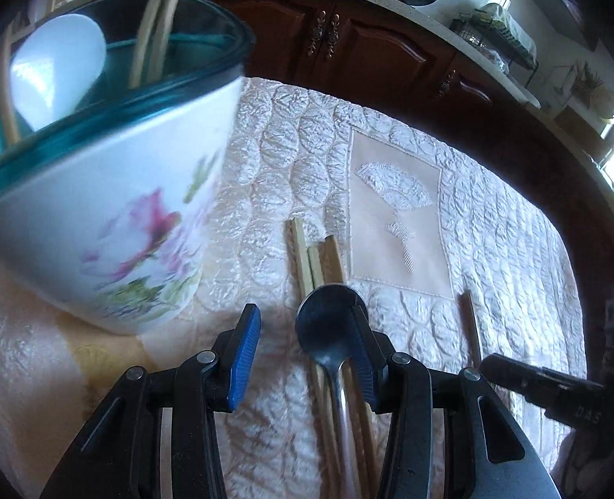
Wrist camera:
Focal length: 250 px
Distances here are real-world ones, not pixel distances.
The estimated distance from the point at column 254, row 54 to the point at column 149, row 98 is 75.9 cm.
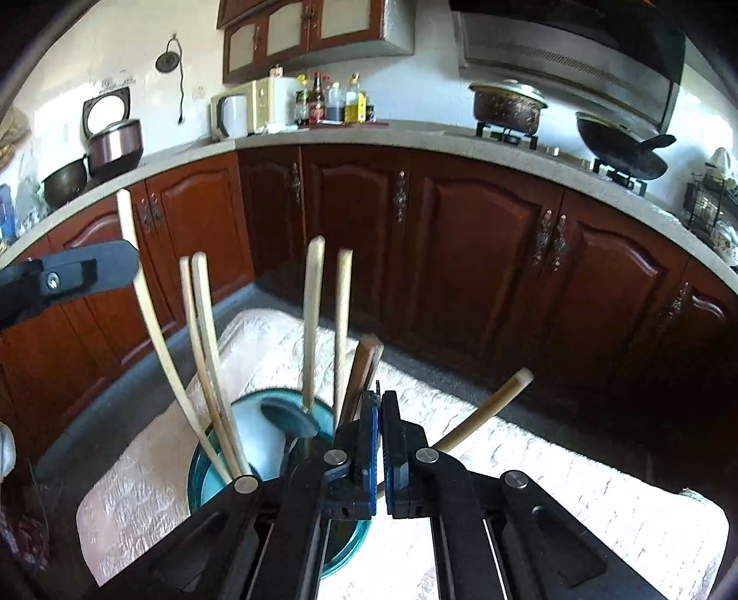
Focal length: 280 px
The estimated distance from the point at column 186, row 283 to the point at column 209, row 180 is 110.4 cm.
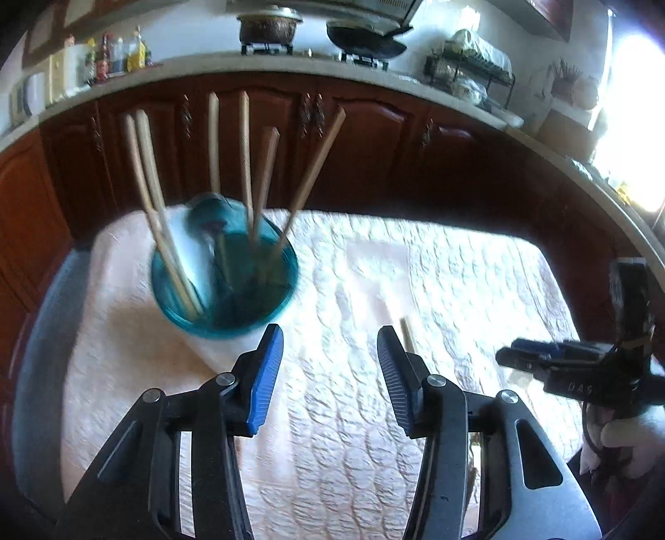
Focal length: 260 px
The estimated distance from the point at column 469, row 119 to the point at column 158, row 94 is 110.8 cm.
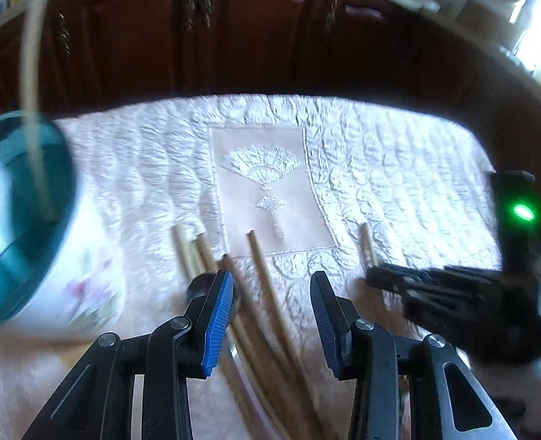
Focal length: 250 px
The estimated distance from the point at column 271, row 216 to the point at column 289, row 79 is 75.1 cm.
